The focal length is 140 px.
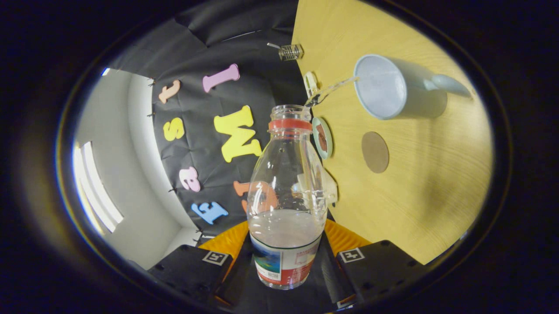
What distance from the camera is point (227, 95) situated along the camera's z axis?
0.778m

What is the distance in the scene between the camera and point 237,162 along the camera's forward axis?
92.6cm

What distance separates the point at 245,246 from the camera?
90 mm

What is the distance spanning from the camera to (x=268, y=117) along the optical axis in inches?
31.31

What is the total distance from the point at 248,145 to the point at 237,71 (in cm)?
57.7

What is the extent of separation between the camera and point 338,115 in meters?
0.416

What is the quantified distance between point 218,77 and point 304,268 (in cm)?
110.7

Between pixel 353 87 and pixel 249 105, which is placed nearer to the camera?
pixel 353 87

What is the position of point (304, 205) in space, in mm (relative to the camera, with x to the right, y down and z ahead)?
(14, 32, 89)

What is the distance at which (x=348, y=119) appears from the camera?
1.158ft

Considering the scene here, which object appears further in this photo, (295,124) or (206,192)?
(206,192)

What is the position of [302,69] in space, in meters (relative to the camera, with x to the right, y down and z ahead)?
(0.103, -0.558, 0.596)

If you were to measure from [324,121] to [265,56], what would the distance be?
66.1 centimetres

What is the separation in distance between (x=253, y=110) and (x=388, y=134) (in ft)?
2.493

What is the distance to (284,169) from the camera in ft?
0.297

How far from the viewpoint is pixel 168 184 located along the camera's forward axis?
3.910 feet

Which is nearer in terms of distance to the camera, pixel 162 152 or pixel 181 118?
pixel 181 118

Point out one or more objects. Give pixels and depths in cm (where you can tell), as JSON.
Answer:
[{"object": "cup", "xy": [393, 87]}, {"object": "bare wooden table", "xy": [437, 183]}, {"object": "coaster", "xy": [374, 151], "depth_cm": 26.3}]
